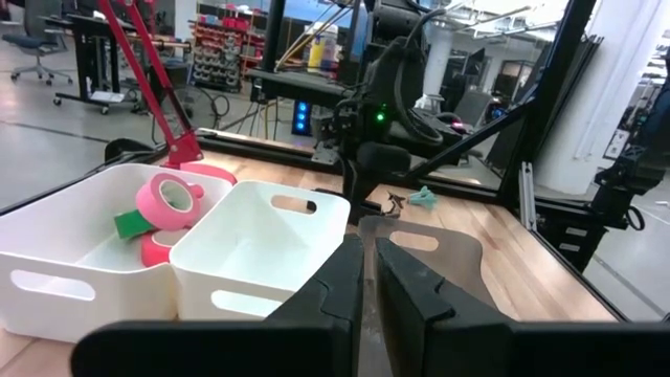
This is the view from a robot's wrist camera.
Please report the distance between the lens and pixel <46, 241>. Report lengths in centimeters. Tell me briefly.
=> Pixel <46, 241> is at a depth of 30.2 cm.
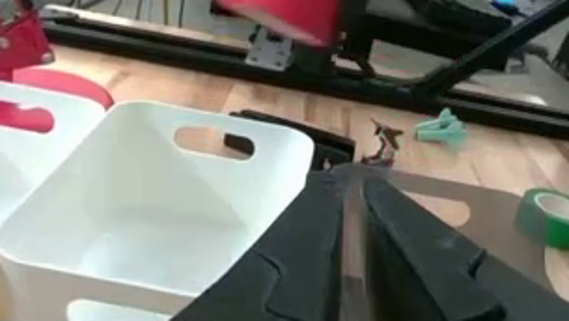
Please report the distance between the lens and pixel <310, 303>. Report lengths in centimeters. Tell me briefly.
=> Pixel <310, 303> is at a depth of 6.5 cm.
